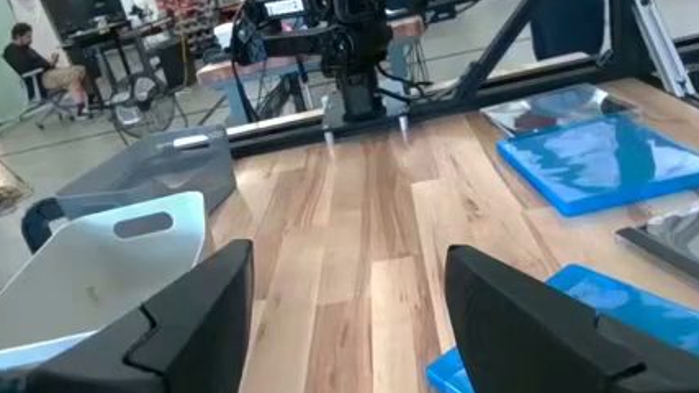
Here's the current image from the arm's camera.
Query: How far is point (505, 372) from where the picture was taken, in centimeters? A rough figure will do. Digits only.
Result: 9
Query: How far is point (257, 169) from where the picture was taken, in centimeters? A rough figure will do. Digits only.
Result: 75
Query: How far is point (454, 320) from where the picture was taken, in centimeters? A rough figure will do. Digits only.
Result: 10
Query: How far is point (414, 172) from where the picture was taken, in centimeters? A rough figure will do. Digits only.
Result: 62
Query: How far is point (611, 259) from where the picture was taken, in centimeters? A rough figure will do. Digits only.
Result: 40
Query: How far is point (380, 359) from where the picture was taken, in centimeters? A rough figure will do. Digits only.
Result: 36
